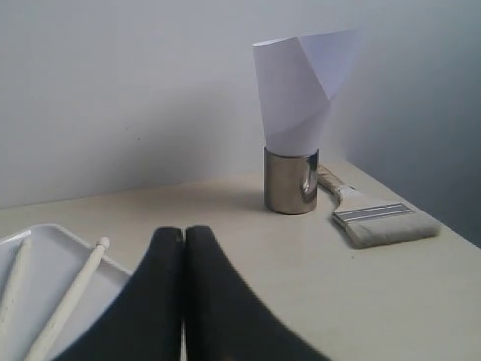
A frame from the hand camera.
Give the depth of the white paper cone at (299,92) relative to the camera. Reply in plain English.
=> Along the camera's viewing axis, the white paper cone at (299,92) is 54.0 centimeters out.
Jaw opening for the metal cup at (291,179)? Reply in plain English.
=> Side to side, the width of the metal cup at (291,179) is about 6.7 centimeters.
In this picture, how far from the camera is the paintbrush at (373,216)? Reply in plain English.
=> The depth of the paintbrush at (373,216) is 58.3 centimeters.
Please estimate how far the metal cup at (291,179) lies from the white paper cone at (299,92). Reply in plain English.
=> Straight-line distance, the metal cup at (291,179) to the white paper cone at (299,92): 12.3 centimeters.
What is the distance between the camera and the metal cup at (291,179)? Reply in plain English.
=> The distance between the lens and the metal cup at (291,179) is 60.6 centimeters.
